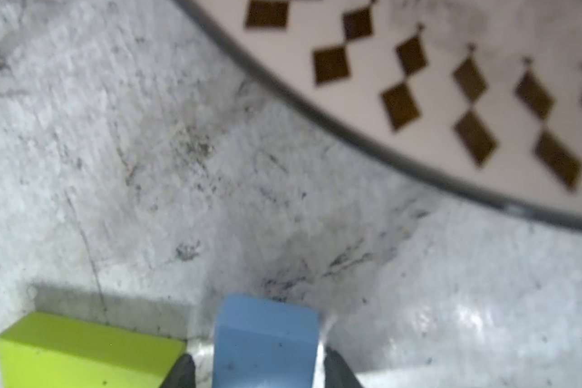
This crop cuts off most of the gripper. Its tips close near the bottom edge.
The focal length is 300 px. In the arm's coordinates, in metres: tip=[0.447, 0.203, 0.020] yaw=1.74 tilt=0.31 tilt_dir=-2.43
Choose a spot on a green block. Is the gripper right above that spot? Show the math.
Green block: pixel (81, 370)
Where the gripper would land: (262, 373)
Gap right in the picture ≈ -0.056 m
Gap up in the picture ≈ 0.001 m
Picture right, in the arm's axes = (cos(yaw), sin(yaw)) = (cos(1.74), sin(1.74)) = (-0.168, 0.986)
Picture up, in the arm's axes = (-sin(yaw), cos(yaw)) = (-0.986, -0.168)
Move = gap right × picture right + gap up × picture up = -0.056 × (-0.168, 0.986) + 0.001 × (-0.986, -0.168) = (0.008, -0.055) m
Goal = tip + move = (0.447, 0.203) + (0.008, -0.055) = (0.455, 0.148) m
Distance to move = √(0.008² + (-0.055)²) = 0.056 m
Lined up (within 0.02 m)? 0.056 ≥ 0.02, so no
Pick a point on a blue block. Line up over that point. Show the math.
Blue block: pixel (265, 327)
Where the gripper would land: (262, 373)
Gap right in the picture ≈ 0.003 m
Gap up in the picture ≈ 0.022 m
Picture right, in the arm's axes = (cos(yaw), sin(yaw)) = (cos(1.74), sin(1.74)) = (-0.168, 0.986)
Picture up, in the arm's axes = (-sin(yaw), cos(yaw)) = (-0.986, -0.168)
Move = gap right × picture right + gap up × picture up = 0.003 × (-0.168, 0.986) + 0.022 × (-0.986, -0.168) = (-0.022, -0.001) m
Goal = tip + move = (0.447, 0.203) + (-0.022, -0.001) = (0.425, 0.202) m
Distance to move = √((-0.022)² + (-0.001)²) = 0.022 m
Lined up before the move (within 0.02 m)? 0.022 ≥ 0.02, so no
